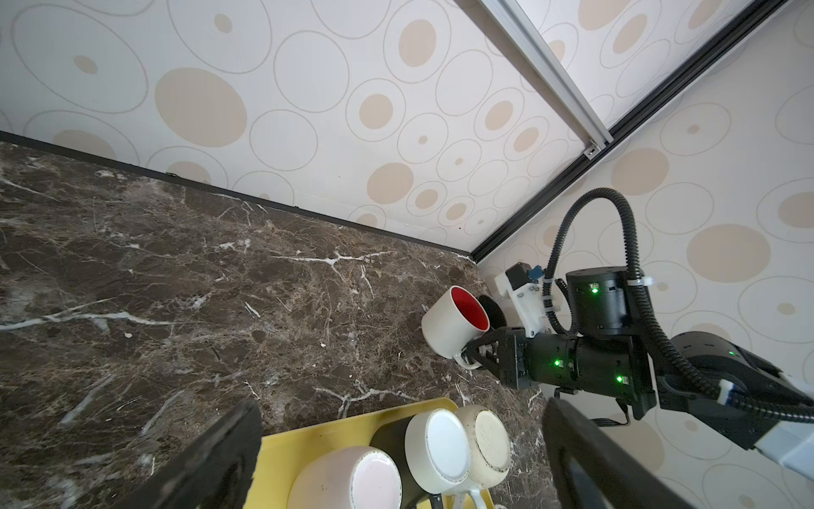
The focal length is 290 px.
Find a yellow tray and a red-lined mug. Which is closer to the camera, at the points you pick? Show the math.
Yellow tray: pixel (289, 449), depth ≈ 30.9 cm
Red-lined mug: pixel (456, 319), depth ≈ 42.9 cm
Depths: 30.9 < 42.9
Answer: yellow tray
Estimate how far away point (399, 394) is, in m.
0.437
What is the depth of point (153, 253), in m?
0.343
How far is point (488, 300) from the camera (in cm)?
58.6
